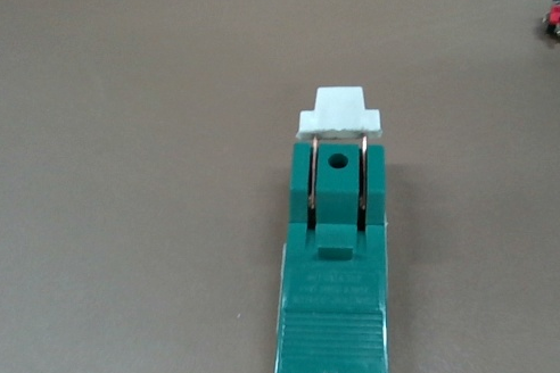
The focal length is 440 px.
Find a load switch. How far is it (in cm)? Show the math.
Location: (332, 292)
Edges: (283, 245), (386, 245)
Size in pixels = 386 - 283 = 103 px
True size ≈ 4.4 cm
Distance = focal length × true size / size in pixels = 440 × 4.4 / 103 = 18.8 cm
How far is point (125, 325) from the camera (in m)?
0.201
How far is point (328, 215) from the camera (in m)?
0.190
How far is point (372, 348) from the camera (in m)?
0.170
